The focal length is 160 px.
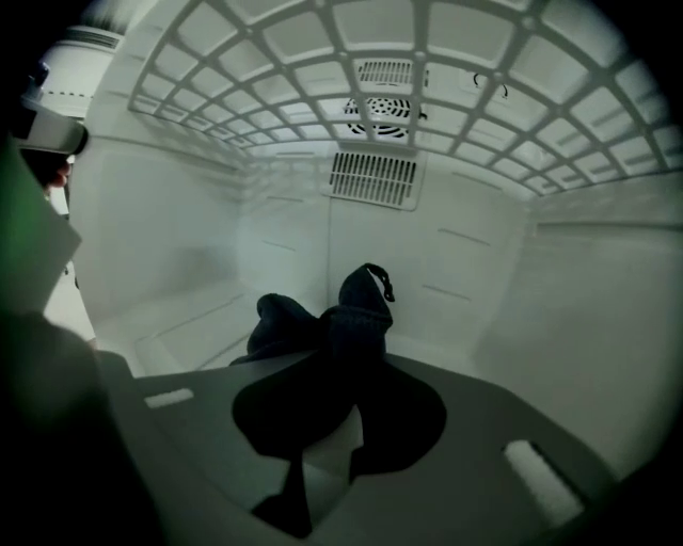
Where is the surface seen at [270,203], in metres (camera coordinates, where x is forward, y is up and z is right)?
(0.192, 0.088, -0.097)

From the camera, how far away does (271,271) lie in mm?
206

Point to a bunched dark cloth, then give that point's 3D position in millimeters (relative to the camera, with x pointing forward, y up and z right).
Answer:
(351,310), at (97, -25, 4)

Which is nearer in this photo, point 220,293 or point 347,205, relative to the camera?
point 347,205

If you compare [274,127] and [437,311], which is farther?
[437,311]

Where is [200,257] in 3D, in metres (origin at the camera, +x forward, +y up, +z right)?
(0.164, 0.016, -0.183)

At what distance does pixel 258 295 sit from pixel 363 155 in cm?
22.6

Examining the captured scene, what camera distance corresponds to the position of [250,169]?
18.9 cm

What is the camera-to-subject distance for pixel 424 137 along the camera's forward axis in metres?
0.122

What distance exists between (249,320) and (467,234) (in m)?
0.248

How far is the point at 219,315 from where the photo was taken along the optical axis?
0.153m

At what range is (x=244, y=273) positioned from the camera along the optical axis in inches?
8.70

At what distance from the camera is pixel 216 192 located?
0.159 m

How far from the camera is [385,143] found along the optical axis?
0.121 metres

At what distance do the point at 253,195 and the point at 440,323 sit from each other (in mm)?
287

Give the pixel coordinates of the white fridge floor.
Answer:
(172,319)

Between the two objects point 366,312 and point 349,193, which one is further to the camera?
point 349,193

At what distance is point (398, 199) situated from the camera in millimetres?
151

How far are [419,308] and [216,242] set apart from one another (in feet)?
0.872
